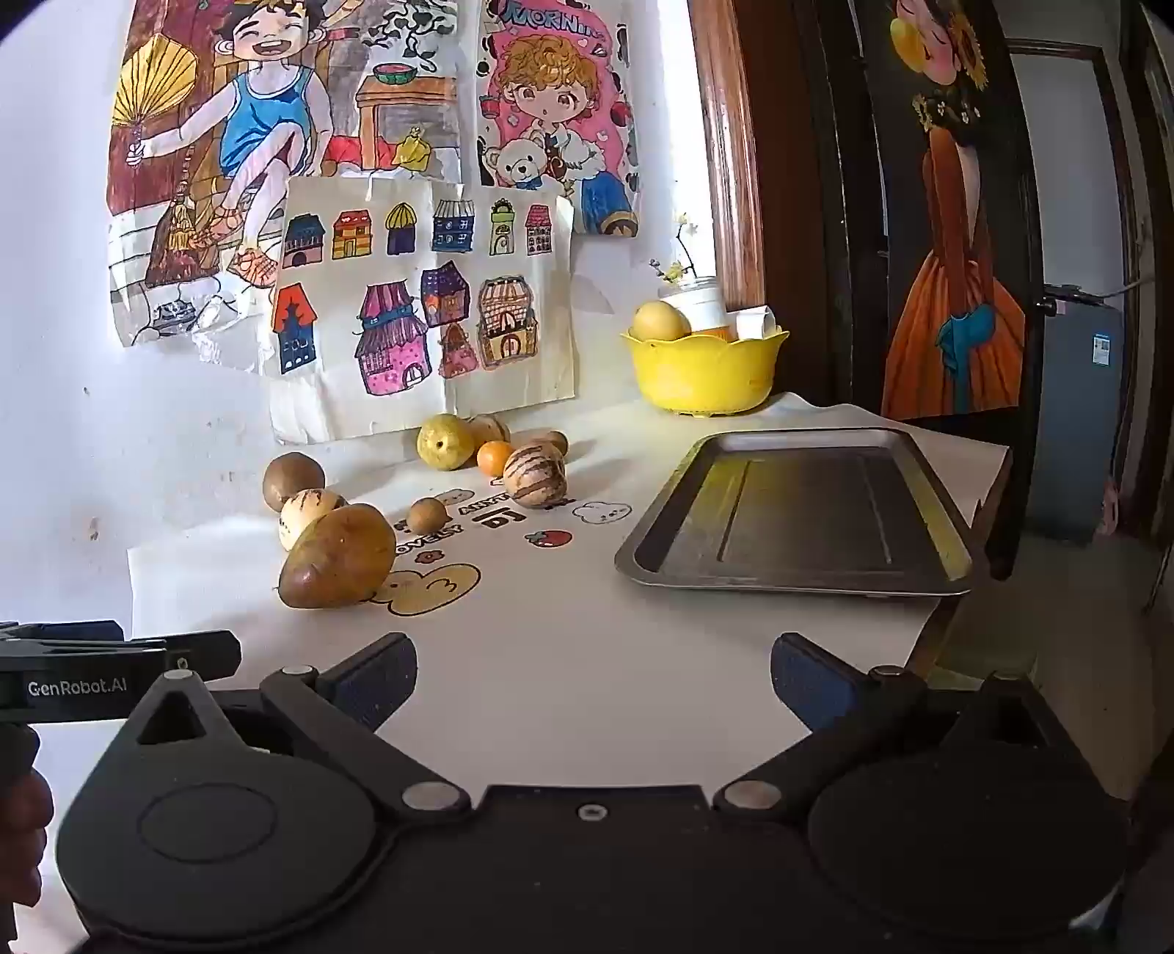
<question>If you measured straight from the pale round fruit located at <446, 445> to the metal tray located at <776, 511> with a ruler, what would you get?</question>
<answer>29.4 centimeters</answer>
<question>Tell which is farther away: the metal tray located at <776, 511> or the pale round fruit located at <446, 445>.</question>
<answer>the pale round fruit</answer>
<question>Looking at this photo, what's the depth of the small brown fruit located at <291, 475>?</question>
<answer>41.2 centimeters</answer>
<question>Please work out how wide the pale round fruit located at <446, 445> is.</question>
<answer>5.4 centimeters</answer>
